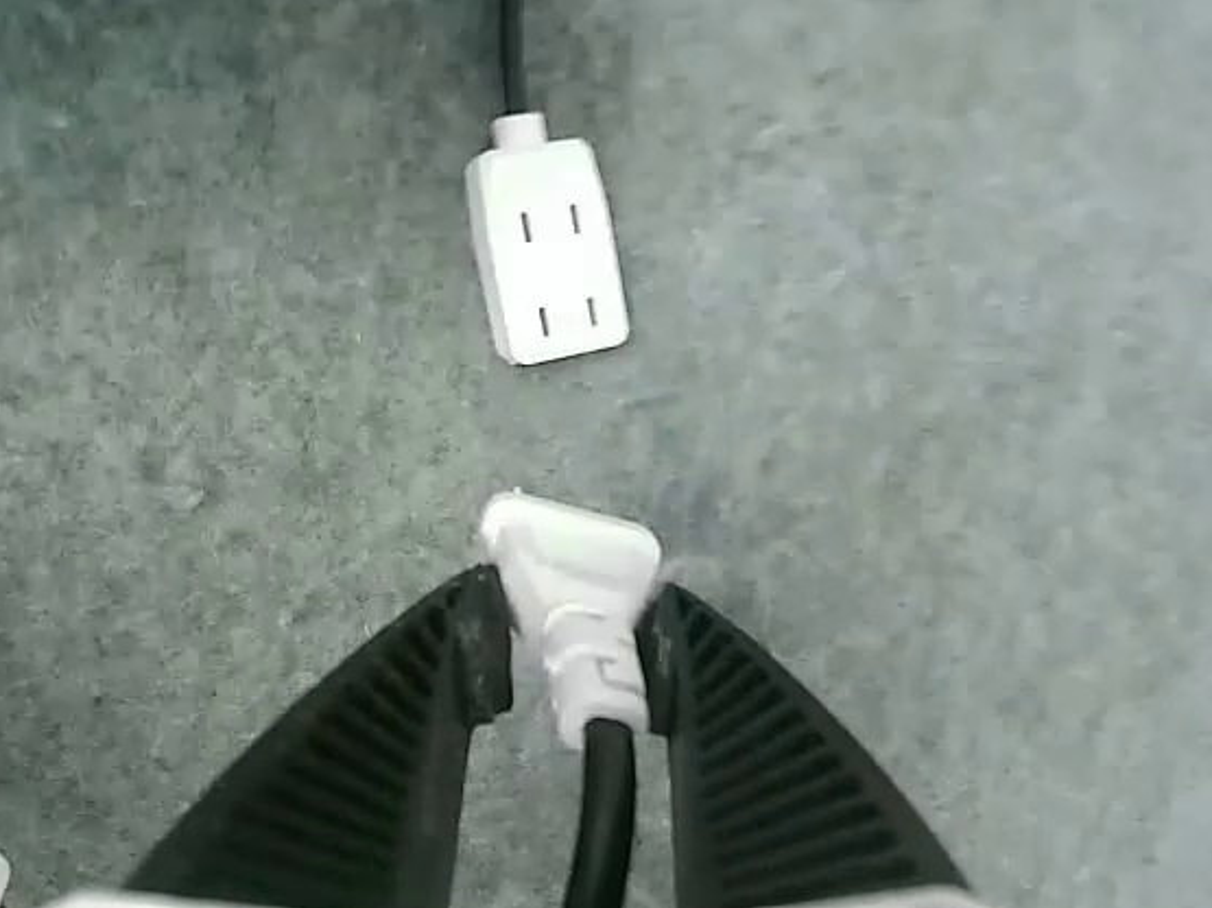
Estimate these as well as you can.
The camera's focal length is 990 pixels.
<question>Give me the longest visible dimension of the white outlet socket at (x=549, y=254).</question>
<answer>about 6.2 cm</answer>
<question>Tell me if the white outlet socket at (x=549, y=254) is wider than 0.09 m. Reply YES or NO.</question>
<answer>NO</answer>
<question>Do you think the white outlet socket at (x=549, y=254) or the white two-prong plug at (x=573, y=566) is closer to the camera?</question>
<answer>the white two-prong plug</answer>
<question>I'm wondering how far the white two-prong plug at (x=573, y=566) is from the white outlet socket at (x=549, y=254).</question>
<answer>about 13.5 cm</answer>
